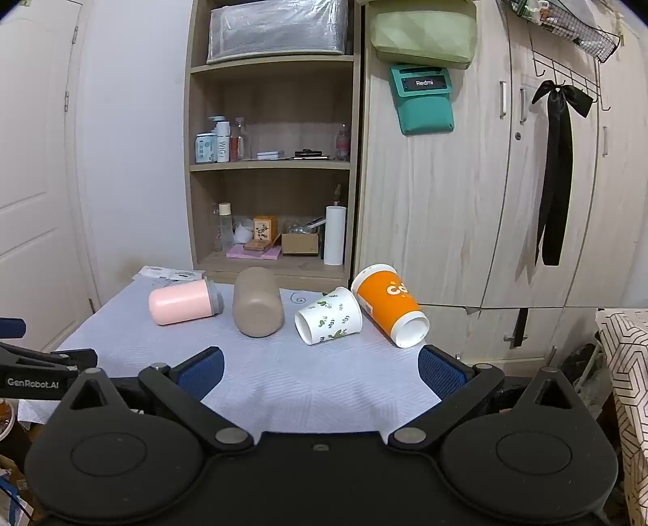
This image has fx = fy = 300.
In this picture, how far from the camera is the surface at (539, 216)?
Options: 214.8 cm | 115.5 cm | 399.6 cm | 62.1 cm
62.1 cm
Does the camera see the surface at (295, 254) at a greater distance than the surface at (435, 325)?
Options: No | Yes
Yes
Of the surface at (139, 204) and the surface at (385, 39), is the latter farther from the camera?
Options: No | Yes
No
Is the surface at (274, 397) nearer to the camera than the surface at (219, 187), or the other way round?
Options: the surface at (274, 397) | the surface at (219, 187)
the surface at (274, 397)
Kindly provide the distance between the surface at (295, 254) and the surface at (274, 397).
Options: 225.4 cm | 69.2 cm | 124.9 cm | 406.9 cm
69.2 cm
